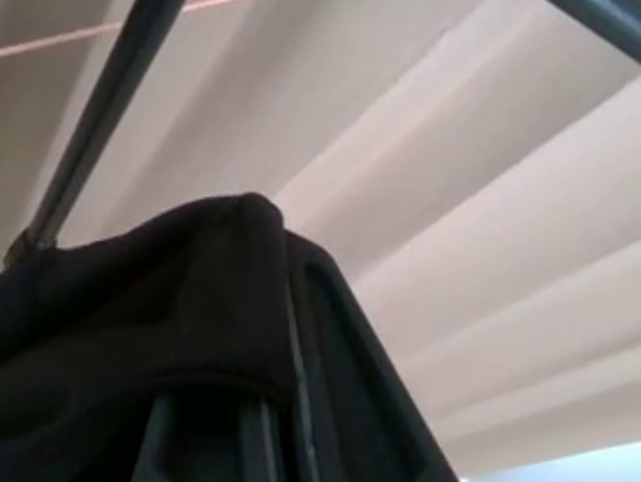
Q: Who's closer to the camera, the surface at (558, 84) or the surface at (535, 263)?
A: surface at (558, 84)
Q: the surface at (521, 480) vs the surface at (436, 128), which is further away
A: surface at (521, 480)
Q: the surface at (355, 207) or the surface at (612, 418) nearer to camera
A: surface at (355, 207)
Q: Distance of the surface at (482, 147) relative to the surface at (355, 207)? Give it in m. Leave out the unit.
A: 0.159
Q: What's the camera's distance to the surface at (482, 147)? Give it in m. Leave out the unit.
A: 0.717
